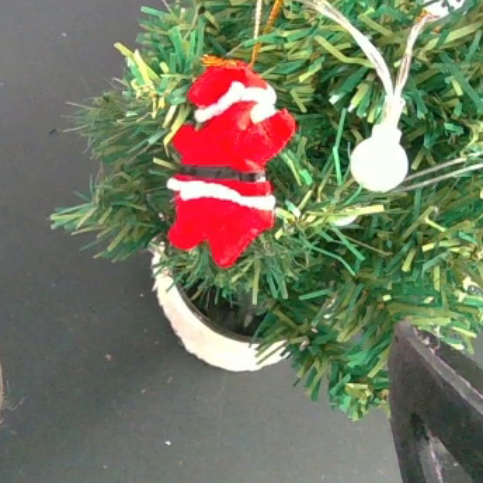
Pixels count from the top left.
Gripper-to-white ball at (378, 157) alignment offset, please. Tell me briefly. 0.048m right and 0.009m up, then it's aligned.
By how much should the gripper move forward to bring its tips level with the white ball at (378, 157)? Tell me briefly. Something like 0.064m.
Going 0.1m along the direction the fingers point: short of the red Santa at (225, 200) still? Write 1 for yes and 0 for no. 0
Where does the red Santa at (225, 200) sit laterally compared with the fingertips? Tell me briefly. 0.007m right or so.
